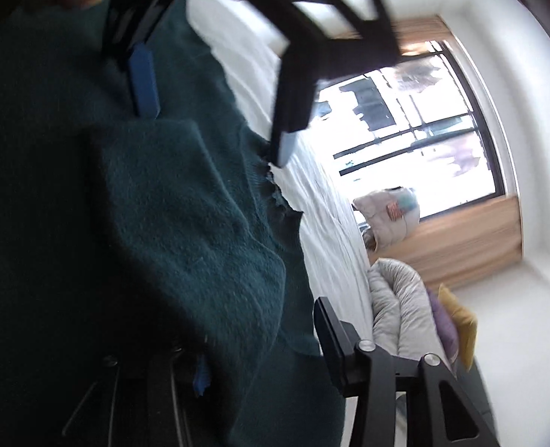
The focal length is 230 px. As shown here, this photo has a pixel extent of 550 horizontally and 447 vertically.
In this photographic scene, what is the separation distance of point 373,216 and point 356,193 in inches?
20.51

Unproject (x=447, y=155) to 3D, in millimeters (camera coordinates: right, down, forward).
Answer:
(1947, -813, 2006)

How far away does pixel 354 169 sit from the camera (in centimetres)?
225.0

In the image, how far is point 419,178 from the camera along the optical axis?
85.84 inches

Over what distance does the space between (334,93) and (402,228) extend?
1.612m

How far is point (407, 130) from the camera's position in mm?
2049

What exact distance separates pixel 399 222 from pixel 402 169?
72.8 cm

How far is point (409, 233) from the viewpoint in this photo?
1.951 meters

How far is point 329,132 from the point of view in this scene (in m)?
2.393

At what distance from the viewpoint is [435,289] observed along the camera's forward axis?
2.260 metres

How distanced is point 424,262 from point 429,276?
0.267m

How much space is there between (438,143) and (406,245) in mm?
1200

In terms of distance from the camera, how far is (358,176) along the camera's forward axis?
2319 mm

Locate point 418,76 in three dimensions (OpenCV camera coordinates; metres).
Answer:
(1.619, -1.717, 1.864)

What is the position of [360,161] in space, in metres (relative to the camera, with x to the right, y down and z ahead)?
(0.905, -0.665, 2.286)

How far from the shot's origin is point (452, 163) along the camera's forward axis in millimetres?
2018

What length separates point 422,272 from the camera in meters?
2.176

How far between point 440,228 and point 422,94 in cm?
150.7
